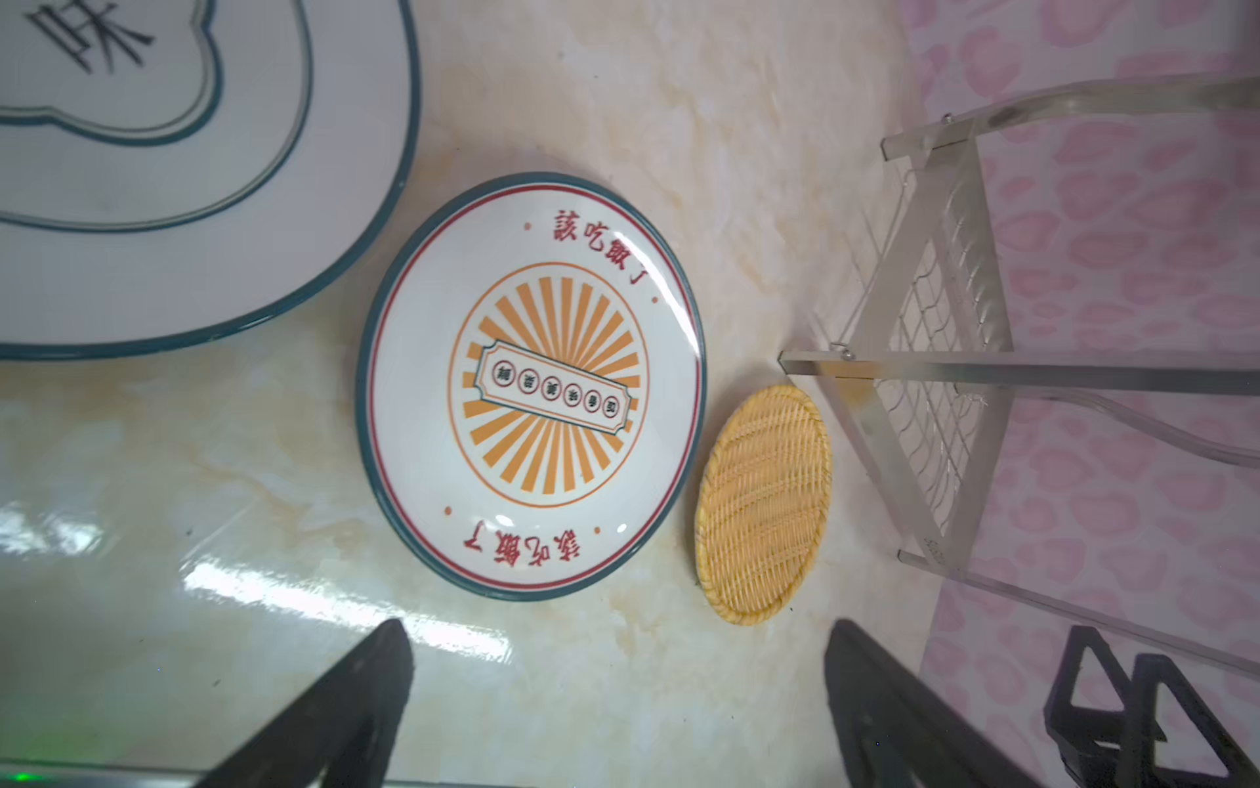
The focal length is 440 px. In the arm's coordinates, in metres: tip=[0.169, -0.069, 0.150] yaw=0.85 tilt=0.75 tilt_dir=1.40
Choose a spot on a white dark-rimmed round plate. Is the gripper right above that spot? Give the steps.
White dark-rimmed round plate: at (531, 406)
Going straight down, the gripper lands at: (430, 486)
Error right in the picture: about 0.054 m
Error up in the picture: about 0.029 m
Picture right, in the arm's axes = (cos(yaw), sin(yaw)) = (cos(0.85), sin(0.85)) = (0.660, 0.751)
Picture up, in the arm's axes = (-sin(yaw), cos(yaw)) = (-0.751, 0.660)
Move = error right * picture right + error up * picture up = 0.054 * (0.660, 0.751) + 0.029 * (-0.751, 0.660) = (0.014, 0.060) m
Goal = tip + move = (0.169, -0.069) + (0.014, 0.060) = (0.183, -0.009) m
Distance to move = sqrt(0.014^2 + 0.060^2) = 0.062 m
Lined up (within 0.02 m)? 0.062 >= 0.02, so no
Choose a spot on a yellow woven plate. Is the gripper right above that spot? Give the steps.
Yellow woven plate: at (768, 471)
Going straight down, the gripper lands at: (430, 486)
Error right in the picture: about 0.266 m
Error up in the picture: about -0.039 m (measured parallel to the ground, though from here the point appears above the landing spot)
Picture right, in the arm's axes = (cos(yaw), sin(yaw)) = (cos(0.85), sin(0.85)) = (0.660, 0.751)
Picture up, in the arm's axes = (-sin(yaw), cos(yaw)) = (-0.751, 0.660)
Move = error right * picture right + error up * picture up = 0.266 * (0.660, 0.751) + (-0.039) * (-0.751, 0.660) = (0.205, 0.174) m
Goal = tip + move = (0.169, -0.069) + (0.205, 0.174) = (0.374, 0.105) m
Distance to move = sqrt(0.205^2 + 0.174^2) = 0.269 m
Lined up (within 0.02 m)? 0.269 >= 0.02, so no
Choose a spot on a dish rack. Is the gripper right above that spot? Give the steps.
Dish rack: at (925, 373)
Going straight down, the gripper lands at: (430, 486)
Error right in the picture: about 0.295 m
Error up in the picture: about 0.040 m
Picture right, in the arm's axes = (cos(yaw), sin(yaw)) = (cos(0.85), sin(0.85)) = (0.660, 0.751)
Picture up, in the arm's axes = (-sin(yaw), cos(yaw)) = (-0.751, 0.660)
Move = error right * picture right + error up * picture up = 0.295 * (0.660, 0.751) + 0.040 * (-0.751, 0.660) = (0.165, 0.248) m
Goal = tip + move = (0.169, -0.069) + (0.165, 0.248) = (0.334, 0.179) m
Distance to move = sqrt(0.165^2 + 0.248^2) = 0.298 m
Lined up (within 0.02 m)? 0.298 >= 0.02, so no
